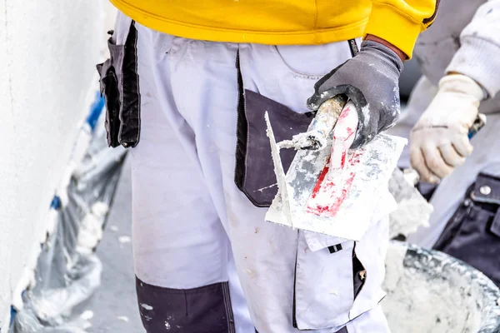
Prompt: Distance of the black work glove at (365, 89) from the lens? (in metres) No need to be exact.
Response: 1.4 m

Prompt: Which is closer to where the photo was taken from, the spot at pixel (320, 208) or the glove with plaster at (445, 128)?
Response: the spot at pixel (320, 208)

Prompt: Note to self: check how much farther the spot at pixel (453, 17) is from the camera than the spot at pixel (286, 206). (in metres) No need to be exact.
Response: 0.8 m

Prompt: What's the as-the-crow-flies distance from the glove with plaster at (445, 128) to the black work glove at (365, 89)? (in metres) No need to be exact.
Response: 0.6 m

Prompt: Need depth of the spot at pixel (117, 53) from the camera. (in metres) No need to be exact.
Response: 1.6 m

